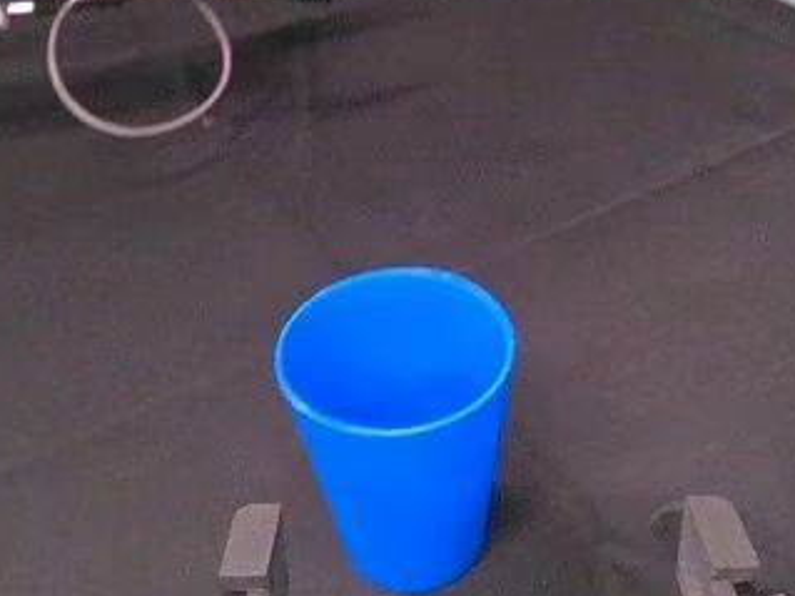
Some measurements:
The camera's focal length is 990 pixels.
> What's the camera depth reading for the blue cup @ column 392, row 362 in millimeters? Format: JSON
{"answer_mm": 303}
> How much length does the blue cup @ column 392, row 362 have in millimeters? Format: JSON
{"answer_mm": 93}
